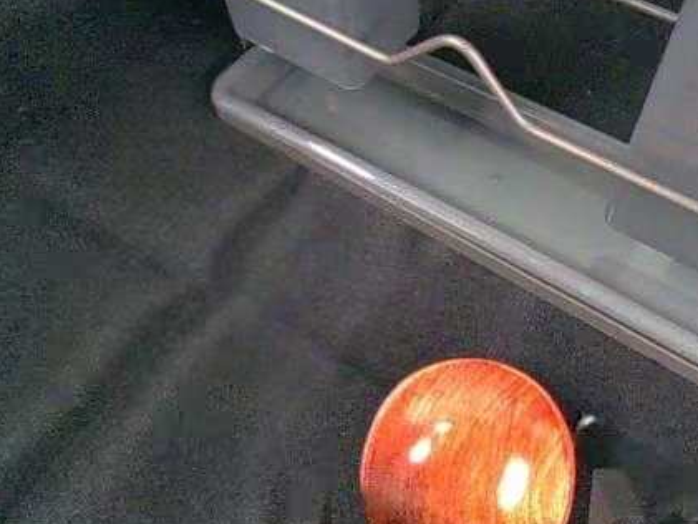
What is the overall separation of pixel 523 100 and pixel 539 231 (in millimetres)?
63

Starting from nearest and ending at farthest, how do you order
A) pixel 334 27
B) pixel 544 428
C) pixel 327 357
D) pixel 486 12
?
pixel 544 428
pixel 334 27
pixel 327 357
pixel 486 12

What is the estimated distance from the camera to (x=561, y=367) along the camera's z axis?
0.217 m

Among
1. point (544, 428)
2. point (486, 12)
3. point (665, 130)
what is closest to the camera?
point (665, 130)

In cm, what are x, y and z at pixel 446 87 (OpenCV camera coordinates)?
(4.0, -7.2, 26.5)

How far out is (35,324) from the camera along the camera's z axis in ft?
0.845

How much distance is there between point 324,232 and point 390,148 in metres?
0.042

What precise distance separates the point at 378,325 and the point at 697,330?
0.107 m

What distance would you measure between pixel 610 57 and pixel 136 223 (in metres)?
0.218

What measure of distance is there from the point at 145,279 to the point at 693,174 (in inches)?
7.72

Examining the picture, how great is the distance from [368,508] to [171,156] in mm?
169

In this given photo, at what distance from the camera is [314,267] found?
25.0 centimetres

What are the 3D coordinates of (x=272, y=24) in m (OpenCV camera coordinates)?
(-0.026, -0.083, 0.230)

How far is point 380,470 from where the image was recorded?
0.191m

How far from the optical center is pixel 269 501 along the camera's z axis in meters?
0.212

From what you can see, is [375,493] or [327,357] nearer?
[375,493]

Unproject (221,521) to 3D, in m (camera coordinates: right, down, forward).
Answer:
(-0.040, 0.082, 0.212)

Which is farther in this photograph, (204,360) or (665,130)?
(204,360)

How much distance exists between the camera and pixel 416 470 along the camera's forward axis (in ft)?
0.622

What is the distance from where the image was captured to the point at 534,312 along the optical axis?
0.747ft

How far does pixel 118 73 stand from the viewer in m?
0.307

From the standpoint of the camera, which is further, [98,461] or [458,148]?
[458,148]

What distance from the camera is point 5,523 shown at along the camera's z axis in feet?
0.735
